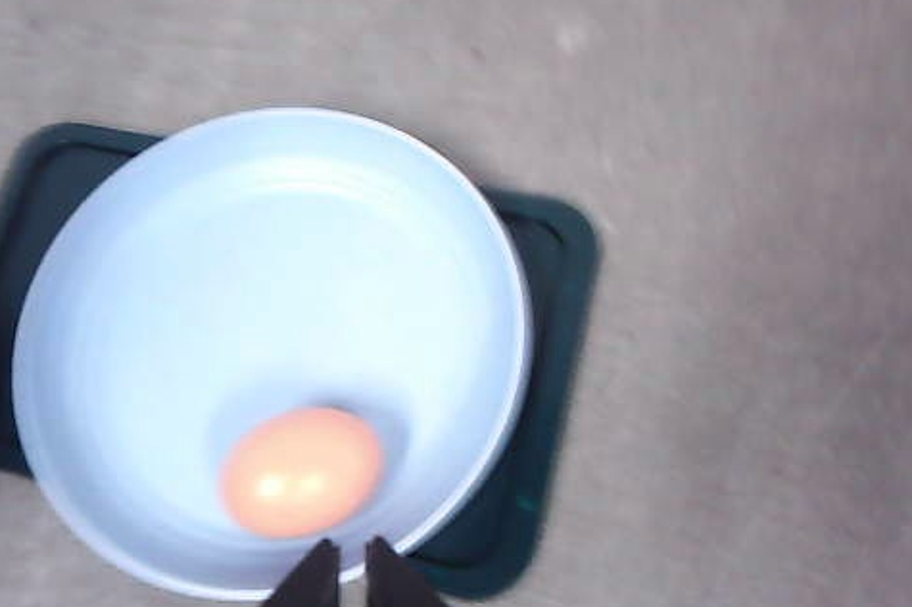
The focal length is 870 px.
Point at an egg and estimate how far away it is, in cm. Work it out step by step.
Position in the image: (304, 471)
Opposite edges: (223, 499), (380, 446)
Apparent size = √((380 - 223)² + (499 - 446)²) = 166 px
Physical size ≈ 5.8 cm
Distance from the camera = focal length · physical size / apparent size = 870 · 5.8 / 166 = 30.4 cm
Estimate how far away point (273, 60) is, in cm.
41.9
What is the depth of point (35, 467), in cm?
32.9
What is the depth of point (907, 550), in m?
0.300
